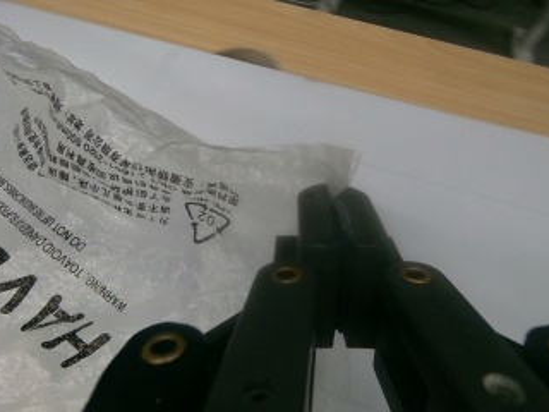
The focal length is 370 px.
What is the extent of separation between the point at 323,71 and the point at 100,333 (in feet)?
0.64

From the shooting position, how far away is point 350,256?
79 mm

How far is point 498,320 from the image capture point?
5.48 inches

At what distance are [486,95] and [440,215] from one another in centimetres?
12.1

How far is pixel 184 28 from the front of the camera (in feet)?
0.84

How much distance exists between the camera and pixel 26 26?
224 millimetres

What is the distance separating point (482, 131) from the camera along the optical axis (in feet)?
0.62

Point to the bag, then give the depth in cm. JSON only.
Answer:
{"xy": [107, 232], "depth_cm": 13.9}

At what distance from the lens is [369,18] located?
4.656 feet

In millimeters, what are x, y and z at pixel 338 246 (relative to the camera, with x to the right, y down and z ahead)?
(14, 9, 81)

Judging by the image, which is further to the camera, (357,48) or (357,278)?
(357,48)

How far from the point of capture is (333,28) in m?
0.26

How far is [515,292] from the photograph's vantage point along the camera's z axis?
145mm

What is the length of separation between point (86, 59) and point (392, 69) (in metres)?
0.18

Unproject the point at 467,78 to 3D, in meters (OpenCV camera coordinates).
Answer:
(0.129, -0.086, 0.240)

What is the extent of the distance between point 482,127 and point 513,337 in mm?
108

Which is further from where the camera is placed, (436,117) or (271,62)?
(271,62)

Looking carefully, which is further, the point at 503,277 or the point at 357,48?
the point at 357,48
